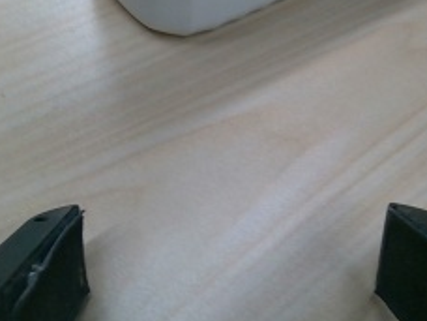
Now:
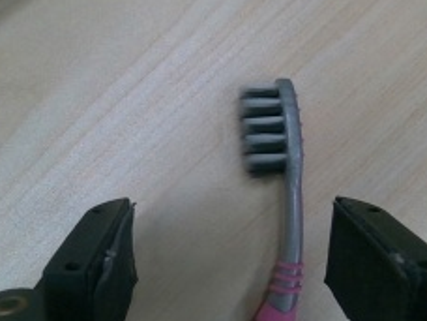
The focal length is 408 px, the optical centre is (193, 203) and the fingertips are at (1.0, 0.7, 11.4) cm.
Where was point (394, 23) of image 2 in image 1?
out of view
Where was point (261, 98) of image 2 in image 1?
out of view
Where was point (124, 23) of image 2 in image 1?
[381, 98]
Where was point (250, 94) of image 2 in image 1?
out of view
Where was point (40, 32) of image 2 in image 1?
[303, 96]
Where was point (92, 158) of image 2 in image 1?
[359, 211]
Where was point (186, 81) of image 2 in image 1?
out of view
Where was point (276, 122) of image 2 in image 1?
out of view
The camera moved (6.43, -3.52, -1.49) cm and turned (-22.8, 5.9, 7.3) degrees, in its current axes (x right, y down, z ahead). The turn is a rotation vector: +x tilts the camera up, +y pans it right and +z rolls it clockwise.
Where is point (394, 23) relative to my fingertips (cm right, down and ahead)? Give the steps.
Match in image 1: out of view, so can't triangulate
Depth by eye ≈ 14.2 cm
Right of the camera = (x - centre x) × depth / focal length = (394 - 193) × 14.2 / 408 = 7.0 cm
Down from the camera = (y - centre y) × depth / focal length = (23 - 203) × 14.2 / 408 = -6.3 cm
Offset = (right, down, depth) - fingertips = (7.0, -6.3, 14.2) - (1.0, 0.7, 11.4) = (6.0, -7.0, 2.8) cm
Is that point where the fingertips would close? no
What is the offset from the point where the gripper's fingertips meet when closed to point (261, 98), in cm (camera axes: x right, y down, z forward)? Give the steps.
Match in image 1: out of view, so can't triangulate
Depth by eye ≈ 12.6 cm
Right of the camera = (x - centre x) × depth / focal length = (261 - 193) × 12.6 / 408 = 2.1 cm
Down from the camera = (y - centre y) × depth / focal length = (98 - 203) × 12.6 / 408 = -3.2 cm
Offset = (right, down, depth) - fingertips = (2.1, -3.2, 12.6) - (1.0, 0.7, 11.4) = (1.1, -3.9, 1.2) cm
Is that point where the fingertips would close? no
